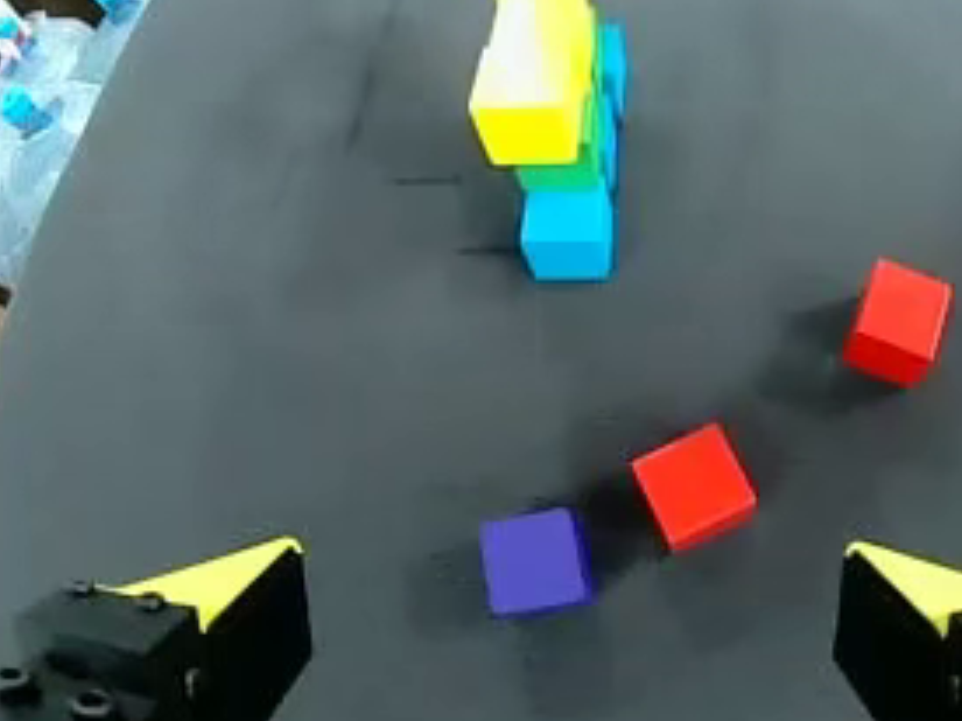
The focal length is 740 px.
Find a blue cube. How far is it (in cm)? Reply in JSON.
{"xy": [561, 218], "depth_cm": 27.3}
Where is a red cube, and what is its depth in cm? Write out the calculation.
Location: (694, 481)
Opposite edges: (652, 509), (737, 466)
Apparent size = √((737 − 652)² + (509 − 466)²) = 95 px
Real size ≈ 3.0 cm
Depth = focal length × real size / apparent size = 740 × 3.0 / 95 = 23.4 cm
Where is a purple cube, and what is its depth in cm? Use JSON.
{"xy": [529, 551], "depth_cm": 22.1}
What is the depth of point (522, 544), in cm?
22.2
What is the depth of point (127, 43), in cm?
43.7
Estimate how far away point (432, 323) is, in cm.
29.7
